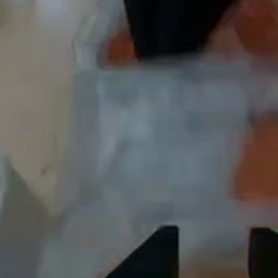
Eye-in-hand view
What depth does the camera see pixel <223, 7> at? A rough figure will do. 14cm
Is pixel <59, 164> at a shallower depth than pixel <155, 267>? No
Estimate how far pixel <35, 35> lies from pixel <223, 7> in the physical scene. A rough figure will do. 28cm
In this picture, how far from the camera is pixel <51, 91>? A rough figure will do. 34cm
How far is pixel <51, 91> away from pixel <155, 267>? A rough figure will do. 27cm
